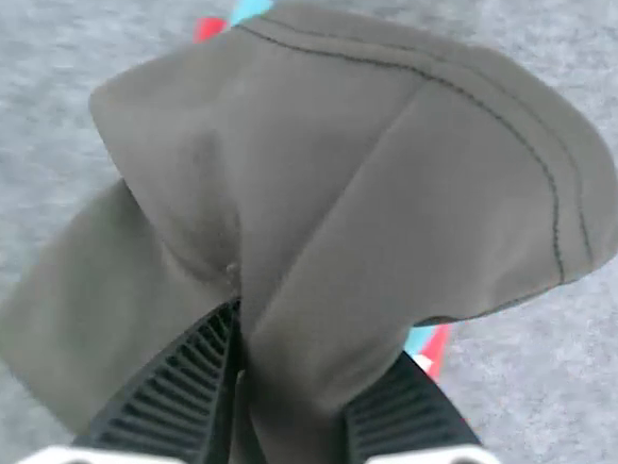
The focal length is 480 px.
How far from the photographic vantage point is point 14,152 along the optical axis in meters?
0.200

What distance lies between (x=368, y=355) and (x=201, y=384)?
0.034m

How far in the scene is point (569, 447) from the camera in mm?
267

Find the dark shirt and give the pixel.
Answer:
(343, 187)

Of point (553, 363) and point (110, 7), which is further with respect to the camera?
point (553, 363)

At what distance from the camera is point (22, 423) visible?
0.199 m

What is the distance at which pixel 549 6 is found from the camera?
10.49 inches

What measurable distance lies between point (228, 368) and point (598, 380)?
25.5 cm

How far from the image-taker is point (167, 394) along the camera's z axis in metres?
0.092

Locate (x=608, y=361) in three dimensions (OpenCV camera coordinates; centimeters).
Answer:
(17.4, 7.5, 27.4)

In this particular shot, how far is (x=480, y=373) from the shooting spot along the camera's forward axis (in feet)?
0.832

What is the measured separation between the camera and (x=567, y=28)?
0.269 metres

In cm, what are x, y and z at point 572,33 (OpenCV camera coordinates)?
(15.1, -11.3, 27.0)

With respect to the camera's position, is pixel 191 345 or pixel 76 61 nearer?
pixel 191 345

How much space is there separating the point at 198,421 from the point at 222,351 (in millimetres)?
23

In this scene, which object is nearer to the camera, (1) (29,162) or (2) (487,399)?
(1) (29,162)

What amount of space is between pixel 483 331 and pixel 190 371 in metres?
0.196

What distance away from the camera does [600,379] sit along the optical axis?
273mm
